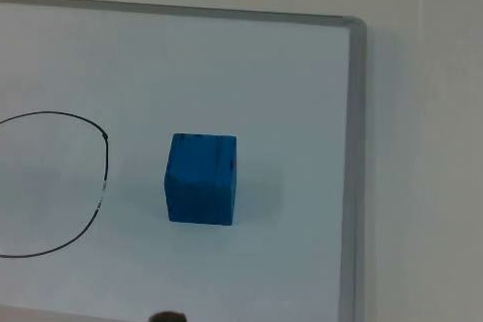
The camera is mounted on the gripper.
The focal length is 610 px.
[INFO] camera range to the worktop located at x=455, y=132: 529 mm
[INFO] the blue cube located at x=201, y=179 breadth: 50 mm
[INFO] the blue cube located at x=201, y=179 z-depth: 429 mm
